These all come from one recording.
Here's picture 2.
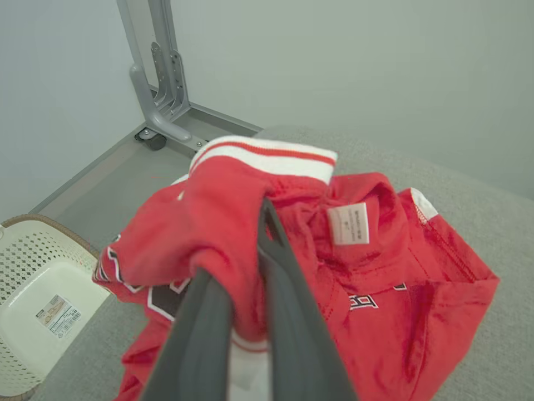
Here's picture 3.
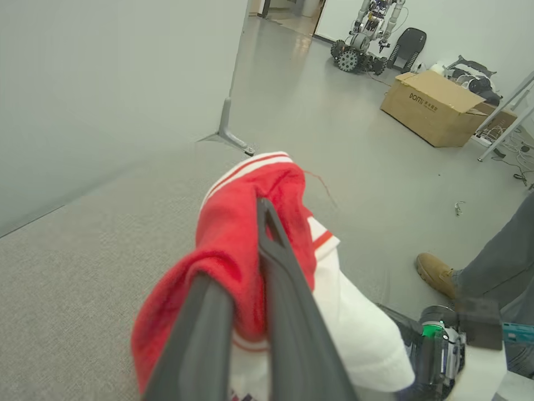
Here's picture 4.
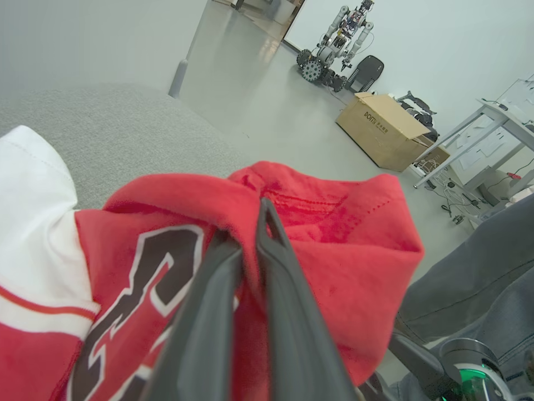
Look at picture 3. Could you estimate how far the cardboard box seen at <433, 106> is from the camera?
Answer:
Maybe 186.3 centimeters.
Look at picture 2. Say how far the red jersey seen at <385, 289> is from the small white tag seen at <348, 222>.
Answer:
I get 6.3 centimeters.
